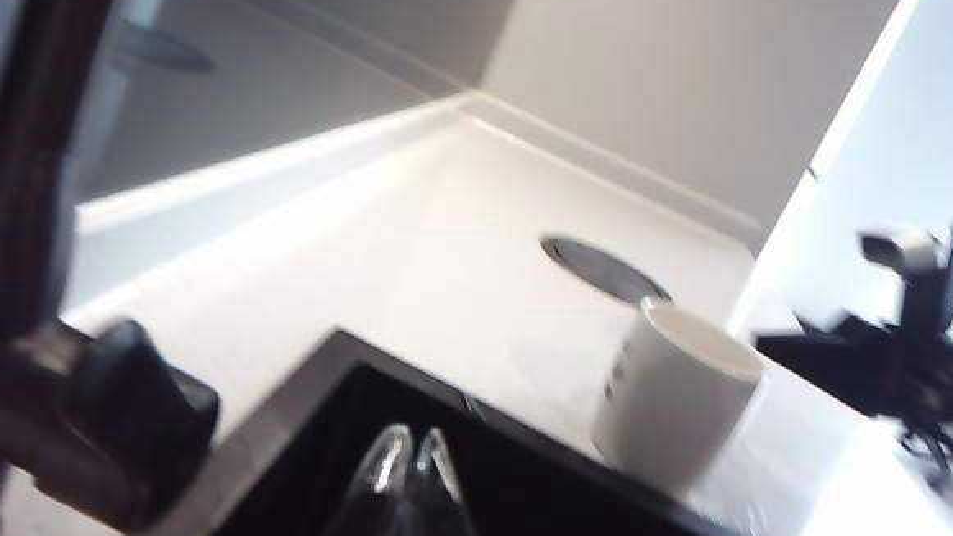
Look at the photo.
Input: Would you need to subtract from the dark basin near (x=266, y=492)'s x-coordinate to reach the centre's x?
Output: no
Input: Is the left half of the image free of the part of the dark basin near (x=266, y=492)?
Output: no
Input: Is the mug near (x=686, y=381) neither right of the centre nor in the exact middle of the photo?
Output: no
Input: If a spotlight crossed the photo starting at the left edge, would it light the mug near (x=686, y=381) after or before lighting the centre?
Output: after
